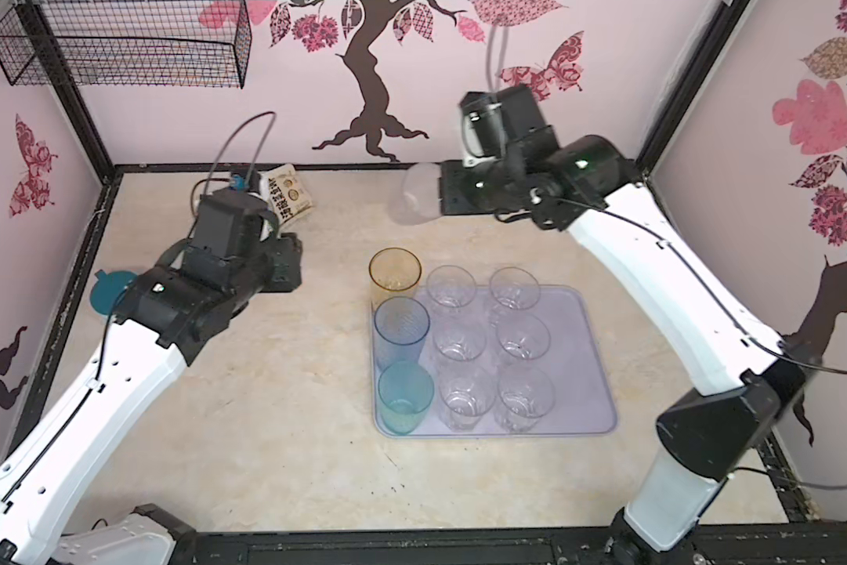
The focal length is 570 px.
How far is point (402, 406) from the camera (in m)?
0.899
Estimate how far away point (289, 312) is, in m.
1.011
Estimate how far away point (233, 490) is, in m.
0.834
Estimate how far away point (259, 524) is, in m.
0.800
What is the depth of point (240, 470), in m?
0.847
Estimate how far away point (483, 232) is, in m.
1.130
